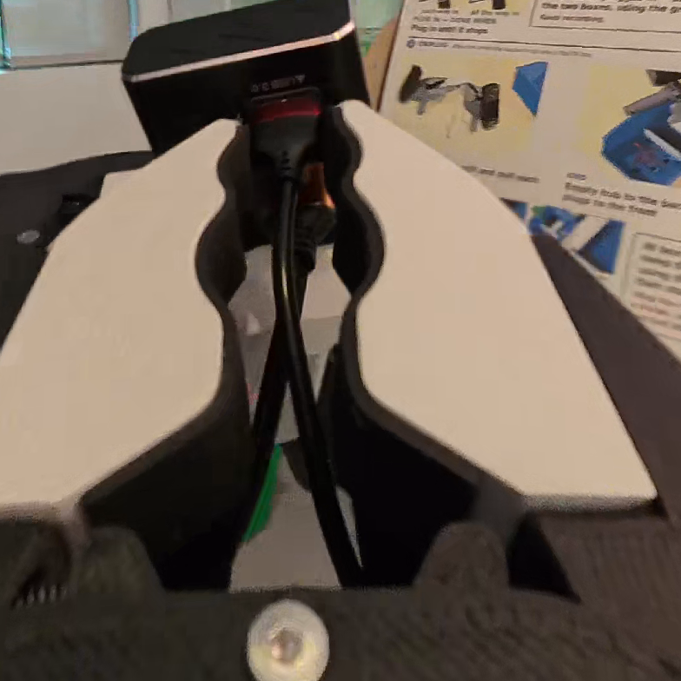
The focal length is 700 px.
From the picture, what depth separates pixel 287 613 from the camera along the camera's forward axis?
5.9 centimetres

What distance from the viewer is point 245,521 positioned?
0.15m

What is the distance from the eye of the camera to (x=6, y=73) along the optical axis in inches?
108.49

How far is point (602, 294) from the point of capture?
90mm

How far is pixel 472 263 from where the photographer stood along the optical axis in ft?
0.31

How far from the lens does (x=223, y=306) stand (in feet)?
0.34

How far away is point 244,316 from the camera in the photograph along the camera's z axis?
15.7 cm

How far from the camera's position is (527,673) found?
5.8 cm
